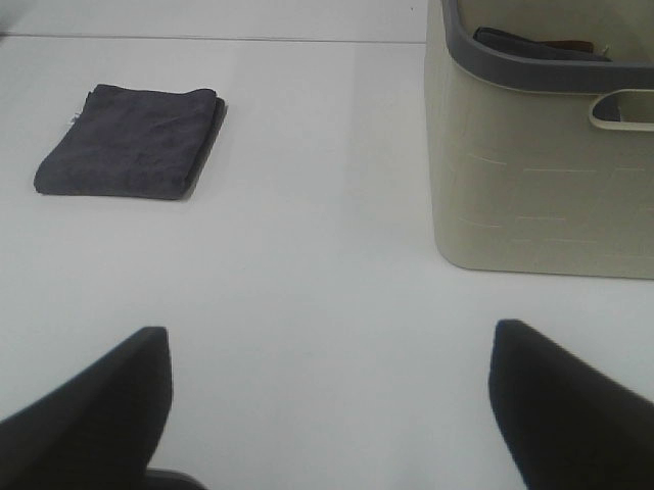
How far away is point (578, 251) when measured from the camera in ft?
1.34

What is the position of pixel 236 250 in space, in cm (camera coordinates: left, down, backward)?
(8.3, 2.1, -46.8)

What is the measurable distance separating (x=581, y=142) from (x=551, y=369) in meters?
0.27

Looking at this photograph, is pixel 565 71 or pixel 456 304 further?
pixel 456 304

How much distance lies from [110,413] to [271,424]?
0.29 meters

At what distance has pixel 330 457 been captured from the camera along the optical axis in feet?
1.14

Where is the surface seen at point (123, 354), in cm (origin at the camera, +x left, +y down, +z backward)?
(4.0, 2.5, -10.0)

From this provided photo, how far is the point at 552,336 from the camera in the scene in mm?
406

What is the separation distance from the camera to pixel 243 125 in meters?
0.59

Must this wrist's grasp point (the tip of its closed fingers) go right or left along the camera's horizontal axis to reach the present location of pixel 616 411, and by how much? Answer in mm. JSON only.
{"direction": "right", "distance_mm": 44}

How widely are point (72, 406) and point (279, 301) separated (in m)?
0.35

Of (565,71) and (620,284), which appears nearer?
(565,71)

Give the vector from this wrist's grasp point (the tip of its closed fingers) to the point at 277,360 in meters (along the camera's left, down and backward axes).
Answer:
(0.039, 0.072, -0.275)

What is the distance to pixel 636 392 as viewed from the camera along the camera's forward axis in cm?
37.4

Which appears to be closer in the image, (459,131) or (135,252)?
(459,131)

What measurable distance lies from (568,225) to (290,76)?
0.41m

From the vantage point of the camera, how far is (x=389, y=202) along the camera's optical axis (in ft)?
1.66

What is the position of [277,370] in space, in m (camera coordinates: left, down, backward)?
(0.038, 0.109, -0.390)

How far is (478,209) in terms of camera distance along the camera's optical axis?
385 millimetres

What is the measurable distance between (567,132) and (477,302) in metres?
0.17

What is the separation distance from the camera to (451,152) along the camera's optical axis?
371 millimetres

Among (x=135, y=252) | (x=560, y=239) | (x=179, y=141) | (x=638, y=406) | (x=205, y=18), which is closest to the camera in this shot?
(x=638, y=406)

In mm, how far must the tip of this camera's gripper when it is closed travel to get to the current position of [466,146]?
264

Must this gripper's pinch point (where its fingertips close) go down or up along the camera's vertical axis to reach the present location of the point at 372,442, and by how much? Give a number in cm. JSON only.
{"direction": "down", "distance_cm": 11.7}

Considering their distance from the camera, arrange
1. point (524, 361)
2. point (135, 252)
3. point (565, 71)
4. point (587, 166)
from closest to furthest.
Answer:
1. point (524, 361)
2. point (565, 71)
3. point (587, 166)
4. point (135, 252)

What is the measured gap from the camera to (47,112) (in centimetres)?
61.1

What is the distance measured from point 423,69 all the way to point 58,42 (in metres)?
0.50
